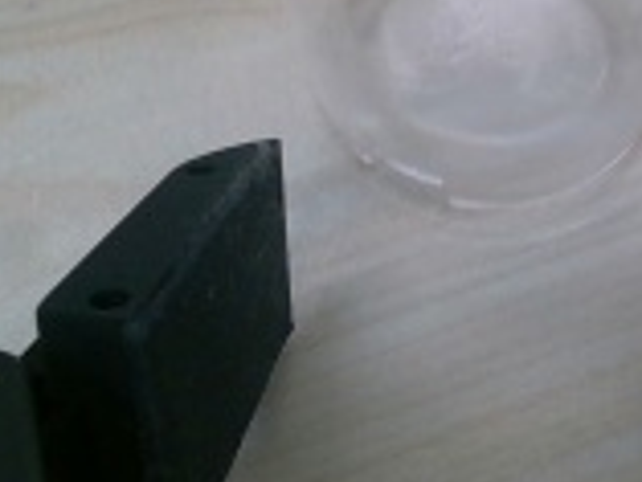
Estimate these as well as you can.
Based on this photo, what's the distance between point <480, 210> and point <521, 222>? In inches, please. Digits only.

0.2

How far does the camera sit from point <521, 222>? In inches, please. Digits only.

4.5

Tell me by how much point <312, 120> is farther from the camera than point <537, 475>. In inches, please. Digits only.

0.9

